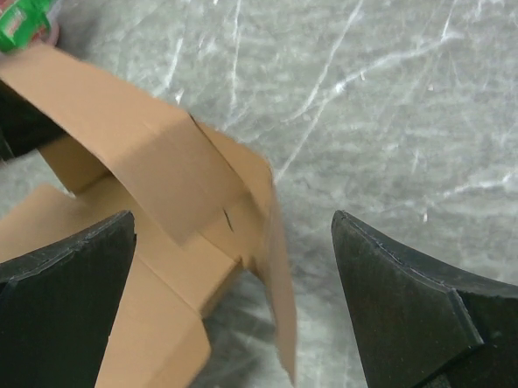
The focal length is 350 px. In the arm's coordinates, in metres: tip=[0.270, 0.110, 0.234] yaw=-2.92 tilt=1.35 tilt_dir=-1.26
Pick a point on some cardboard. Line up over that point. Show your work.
Cardboard: at (198, 191)
Spot straight below the gripper: (322, 290)
Error right in the picture ≈ -0.032 m
Error up in the picture ≈ 0.029 m
Picture right, in the arm's axes = (cos(yaw), sin(yaw)) = (cos(-2.92), sin(-2.92)) = (-0.976, -0.220)
Picture up, in the arm's axes = (-sin(yaw), cos(yaw)) = (0.220, -0.976)
Move = error right × picture right + error up × picture up = -0.032 × (-0.976, -0.220) + 0.029 × (0.220, -0.976) = (0.038, -0.021) m
Goal = tip + move = (0.270, 0.110) + (0.038, -0.021) = (0.308, 0.089) m
Distance to move = √(0.038² + (-0.021)²) = 0.043 m
Lined up before the move (within 0.02 m)? 0.043 ≥ 0.02, so no
